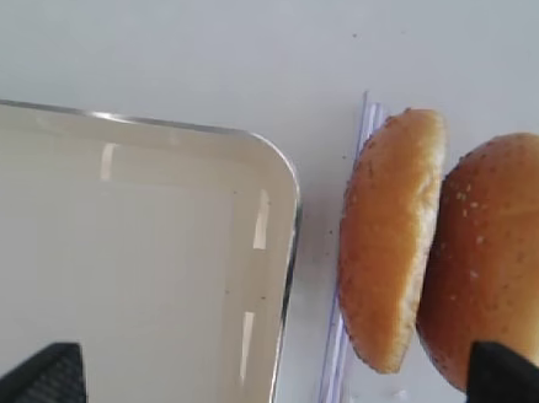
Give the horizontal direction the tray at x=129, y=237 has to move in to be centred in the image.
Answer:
right
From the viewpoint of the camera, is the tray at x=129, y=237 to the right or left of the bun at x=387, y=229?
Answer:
left
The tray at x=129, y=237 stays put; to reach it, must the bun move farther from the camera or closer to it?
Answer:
farther
